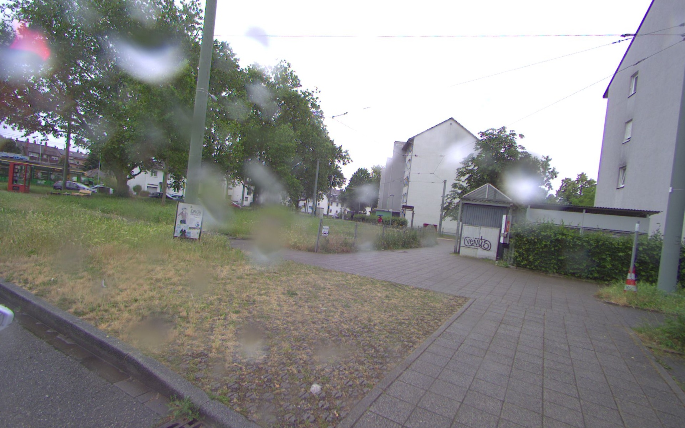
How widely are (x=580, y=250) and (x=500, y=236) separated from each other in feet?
13.2

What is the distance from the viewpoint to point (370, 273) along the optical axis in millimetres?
8932

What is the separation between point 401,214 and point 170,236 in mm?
52485

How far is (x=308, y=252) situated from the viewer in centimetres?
1185

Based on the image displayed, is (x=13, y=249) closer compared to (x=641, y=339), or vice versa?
(x=641, y=339)

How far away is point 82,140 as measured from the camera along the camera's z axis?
33757 millimetres

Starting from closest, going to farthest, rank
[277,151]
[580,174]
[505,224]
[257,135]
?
1. [505,224]
2. [277,151]
3. [257,135]
4. [580,174]

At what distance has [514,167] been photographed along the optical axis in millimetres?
41244

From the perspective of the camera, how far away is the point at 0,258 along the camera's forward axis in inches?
231

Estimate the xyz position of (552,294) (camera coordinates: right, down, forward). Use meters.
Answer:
(4.95, 1.62, 8.38)

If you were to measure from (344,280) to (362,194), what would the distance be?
67094 mm

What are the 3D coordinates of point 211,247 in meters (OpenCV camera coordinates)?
(-3.49, 0.61, 9.30)

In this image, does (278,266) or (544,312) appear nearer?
(544,312)

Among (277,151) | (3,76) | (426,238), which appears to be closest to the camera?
(426,238)

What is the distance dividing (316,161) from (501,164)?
2077 cm

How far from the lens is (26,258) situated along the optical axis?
6.05 m

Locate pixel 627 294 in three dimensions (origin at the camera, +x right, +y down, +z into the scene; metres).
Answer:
(6.74, 1.62, 8.38)

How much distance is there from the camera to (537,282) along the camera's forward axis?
33.1 ft

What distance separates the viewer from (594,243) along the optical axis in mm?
11319

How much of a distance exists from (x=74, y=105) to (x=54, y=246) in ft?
87.3

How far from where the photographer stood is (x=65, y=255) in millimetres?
6394

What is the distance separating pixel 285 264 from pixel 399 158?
57.4m

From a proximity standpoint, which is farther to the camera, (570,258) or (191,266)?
(570,258)
